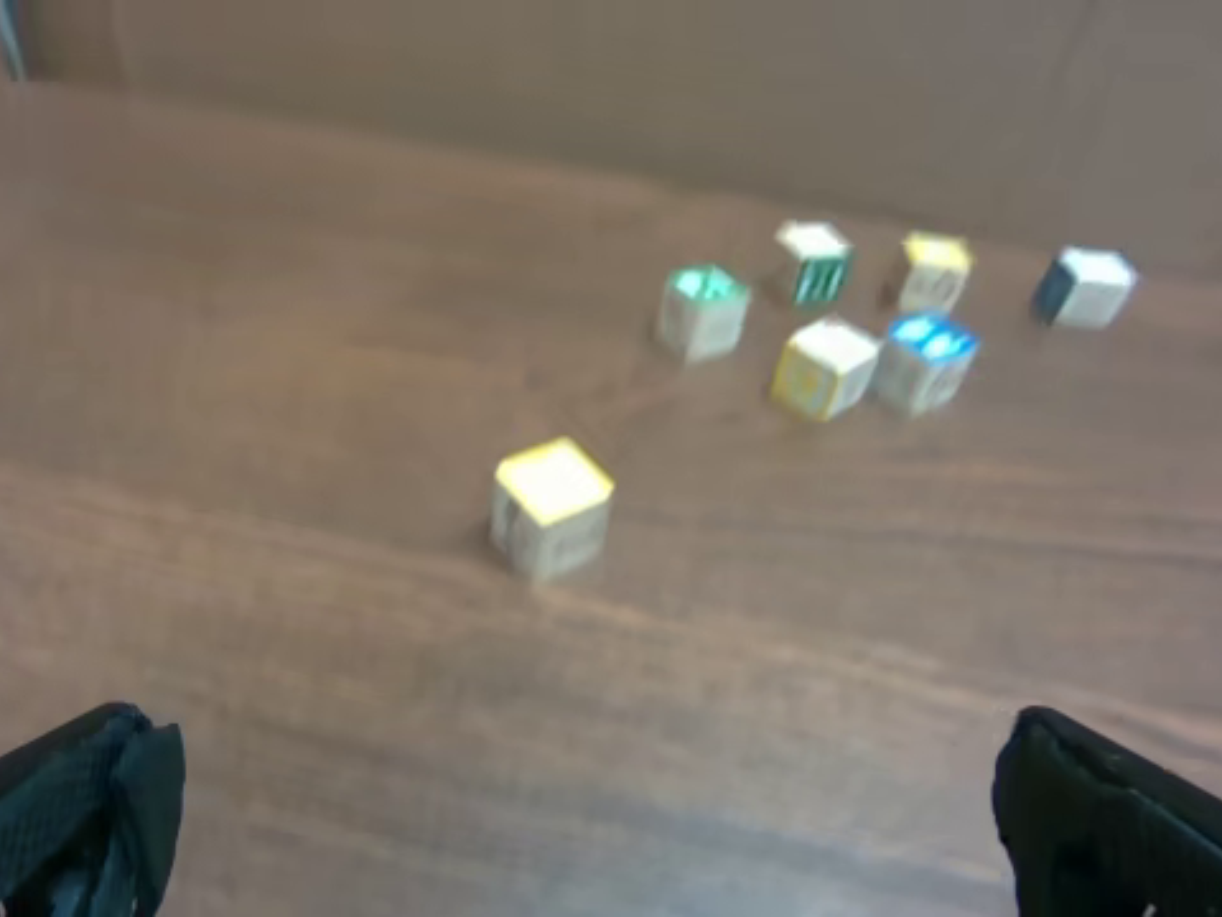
**Question:** How wide is the pale cube near (833, 352) where the fingers would close on it (cm)?
**Answer:** 3.9 cm

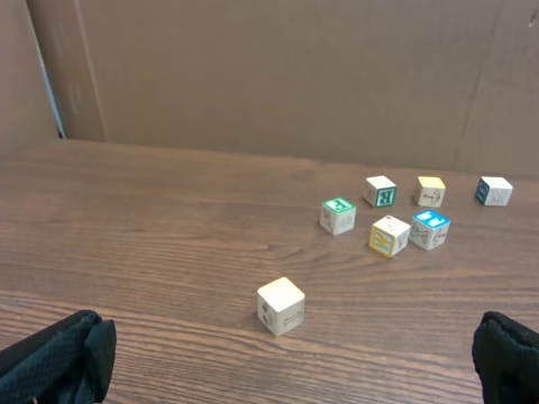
**Question:** How wide is the green-faced cube near (337, 219) where the fingers would close on it (cm)?
**Answer:** 3.9 cm

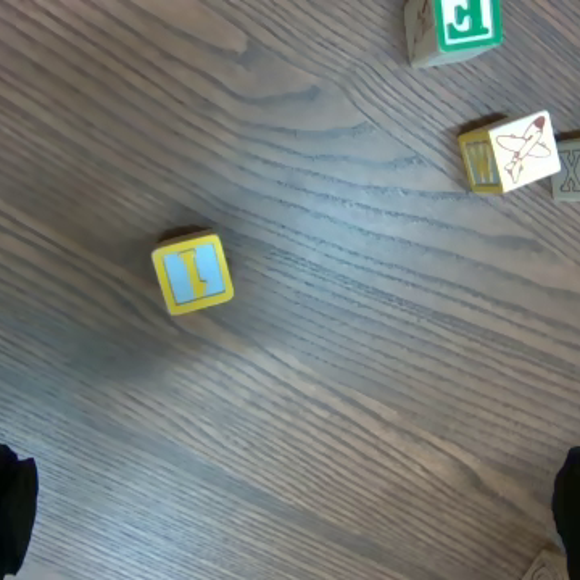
**Question:** How wide is the yellow-faced cube near (189, 263) where the fingers would close on it (cm)?
**Answer:** 2.9 cm

